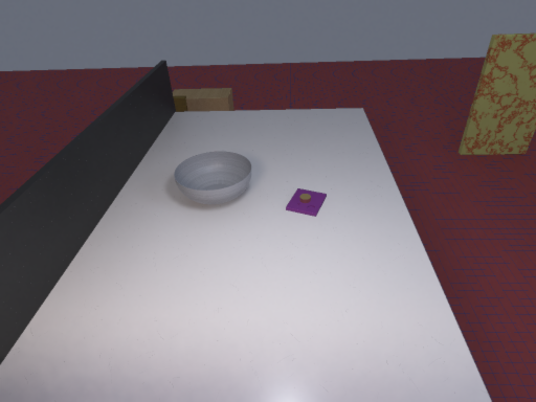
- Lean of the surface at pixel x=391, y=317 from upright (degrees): 90°
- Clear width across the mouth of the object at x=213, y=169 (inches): 8.5in
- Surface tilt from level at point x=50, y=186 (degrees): 90°
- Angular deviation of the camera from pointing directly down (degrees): 55°
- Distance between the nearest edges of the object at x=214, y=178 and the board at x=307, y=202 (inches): 4.8in
